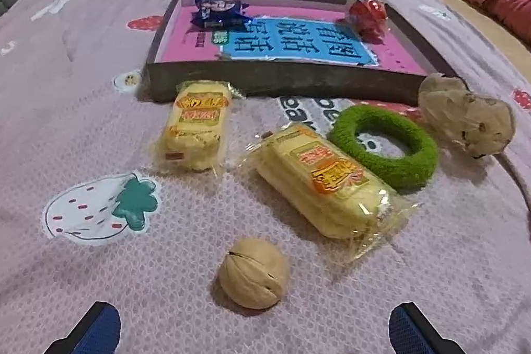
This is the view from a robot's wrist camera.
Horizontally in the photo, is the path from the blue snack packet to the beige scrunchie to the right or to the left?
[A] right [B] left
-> [A] right
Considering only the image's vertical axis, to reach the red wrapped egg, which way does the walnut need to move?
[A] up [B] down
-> [A] up
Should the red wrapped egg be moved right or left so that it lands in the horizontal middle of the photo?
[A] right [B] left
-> [B] left
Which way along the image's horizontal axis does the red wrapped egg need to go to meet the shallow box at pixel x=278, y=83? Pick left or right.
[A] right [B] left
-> [B] left
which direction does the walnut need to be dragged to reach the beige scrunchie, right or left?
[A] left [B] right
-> [B] right
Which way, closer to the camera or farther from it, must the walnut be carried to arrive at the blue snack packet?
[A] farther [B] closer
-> [A] farther
